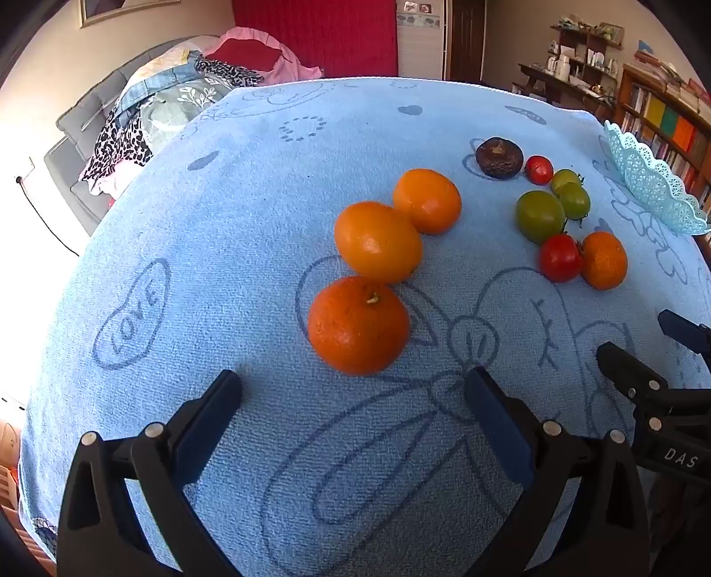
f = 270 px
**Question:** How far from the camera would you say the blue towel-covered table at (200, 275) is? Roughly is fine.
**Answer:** 14cm

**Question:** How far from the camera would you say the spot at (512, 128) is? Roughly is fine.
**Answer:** 25cm

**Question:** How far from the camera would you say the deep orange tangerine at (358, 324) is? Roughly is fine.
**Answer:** 9cm

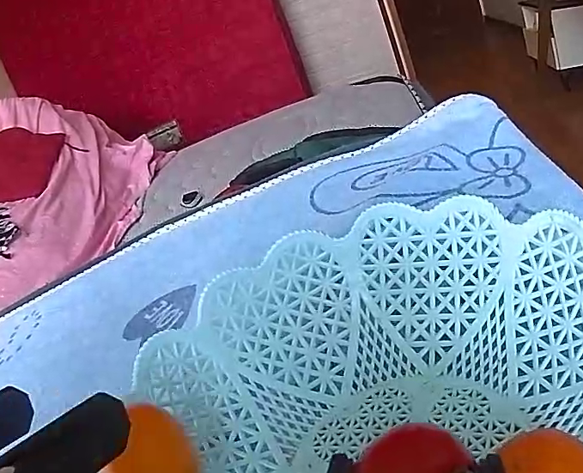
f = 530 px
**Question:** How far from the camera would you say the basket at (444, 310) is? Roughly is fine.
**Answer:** 23cm

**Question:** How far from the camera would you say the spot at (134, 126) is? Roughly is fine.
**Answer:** 313cm

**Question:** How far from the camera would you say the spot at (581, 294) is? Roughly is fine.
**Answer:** 18cm

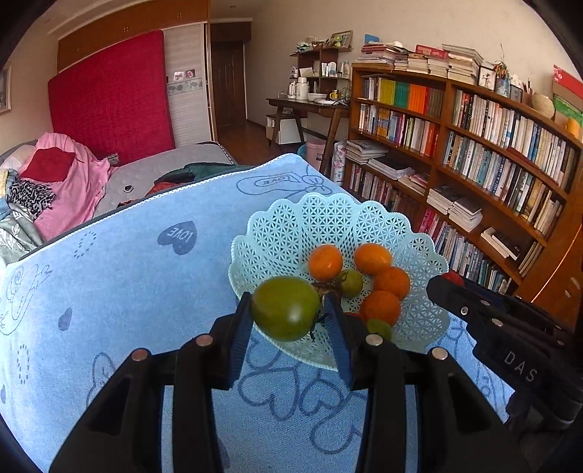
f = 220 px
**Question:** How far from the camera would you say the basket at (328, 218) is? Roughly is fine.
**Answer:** 28cm

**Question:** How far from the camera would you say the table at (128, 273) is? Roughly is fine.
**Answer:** 24cm

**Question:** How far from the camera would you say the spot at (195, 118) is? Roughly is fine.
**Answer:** 265cm

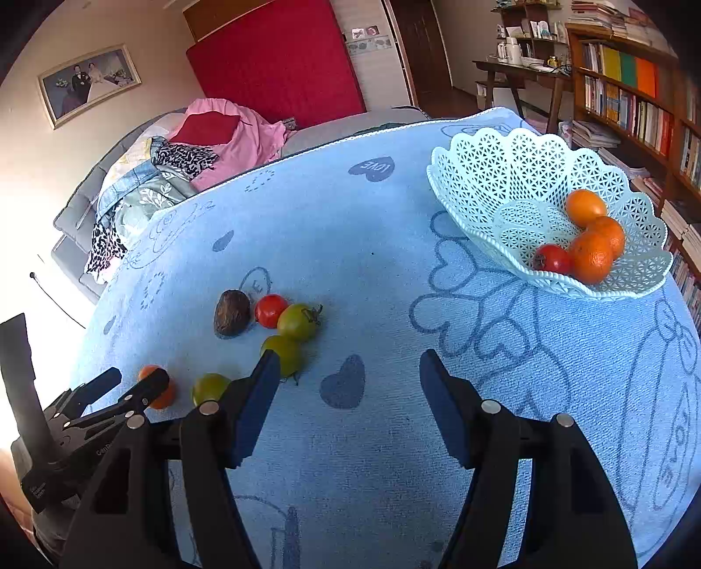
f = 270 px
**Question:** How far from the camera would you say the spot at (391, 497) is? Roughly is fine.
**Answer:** 11cm

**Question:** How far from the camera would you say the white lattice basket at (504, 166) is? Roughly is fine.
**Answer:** 22cm

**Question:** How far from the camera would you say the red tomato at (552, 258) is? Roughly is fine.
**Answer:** 14cm

